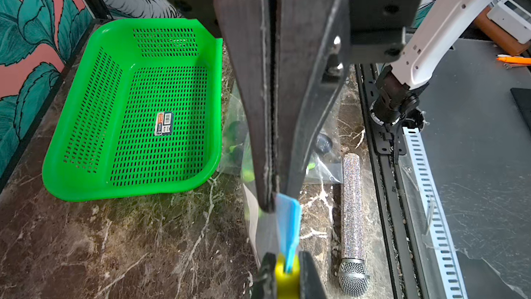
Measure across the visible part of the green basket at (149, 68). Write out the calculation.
True size ≈ 26.9 cm
Edges: (63, 109), (220, 110)
Apparent size = √((220 − 63)² + (110 − 109)²) = 157 px
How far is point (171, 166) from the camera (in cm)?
49.0
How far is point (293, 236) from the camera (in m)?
0.08
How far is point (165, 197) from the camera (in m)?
0.46
